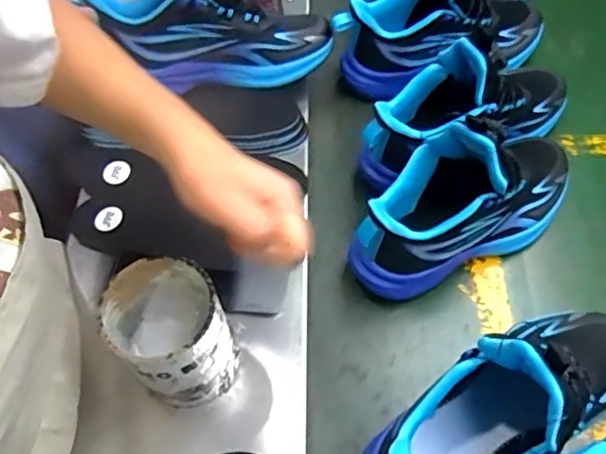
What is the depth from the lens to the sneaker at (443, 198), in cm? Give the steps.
Opposite edges: (347, 258), (568, 158)
Actual size across the line of sight ≈ 21.6 cm
Size in the image = √((568 - 347)² + (258 - 158)²) = 243 px
Focal length ≈ 580 px
Distance from the camera = focal length · actual size / size in the image = 580 · 21.6 / 243 = 51.6 cm
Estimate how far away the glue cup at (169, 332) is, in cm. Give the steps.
Opposite edges: (170, 257), (170, 404)
Actual size across the line of sight ≈ 11.4 cm
Size in the image = 404 - 257 = 147 px
Distance from the camera = focal length · actual size / size in the image = 580 · 11.4 / 147 = 45.0 cm
